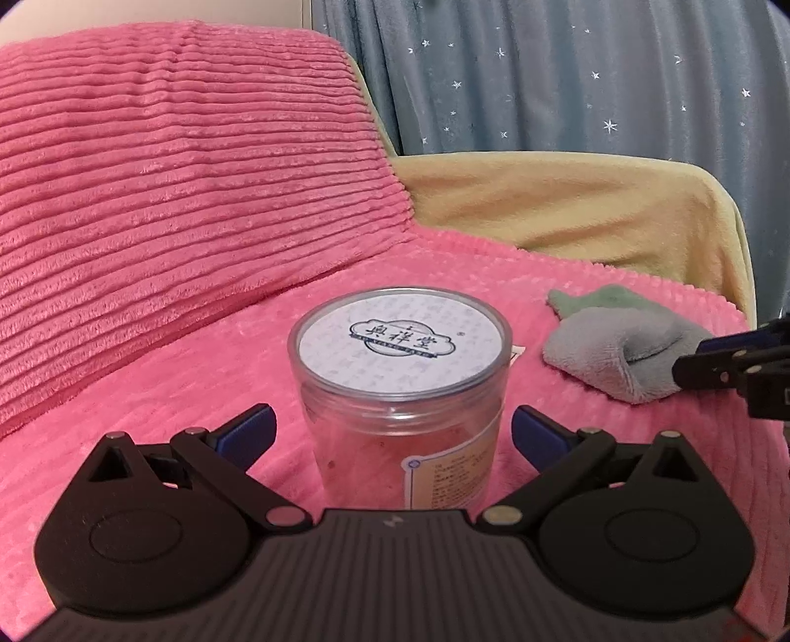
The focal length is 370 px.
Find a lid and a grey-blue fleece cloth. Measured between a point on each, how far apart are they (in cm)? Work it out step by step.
Lid: at (393, 341), depth ≈ 12.5 cm
Grey-blue fleece cloth: at (615, 340), depth ≈ 19.5 cm
Gap in the image plane ≈ 13.3 cm
Depth gap = 19.5 − 12.5 = 7.0 cm
Total distance = √(gap in the image plane² + depth gap²) = √(13.3² + 7.0²) = 15.0 cm
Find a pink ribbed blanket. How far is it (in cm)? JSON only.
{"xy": [187, 175], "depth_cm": 32.0}
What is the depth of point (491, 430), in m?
0.12
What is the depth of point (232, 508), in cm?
6.0
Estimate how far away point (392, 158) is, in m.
0.61
